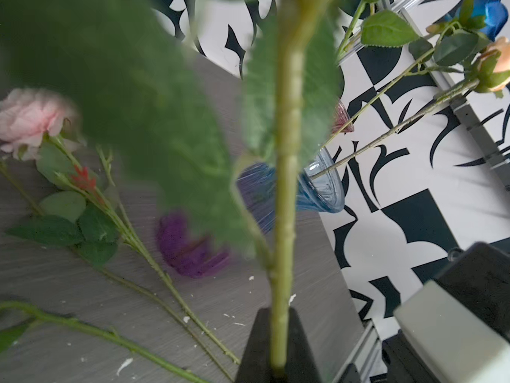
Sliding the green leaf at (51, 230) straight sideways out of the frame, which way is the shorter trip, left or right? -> Left
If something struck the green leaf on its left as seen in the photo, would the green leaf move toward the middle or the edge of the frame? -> The middle
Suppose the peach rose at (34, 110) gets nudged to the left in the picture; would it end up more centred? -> No
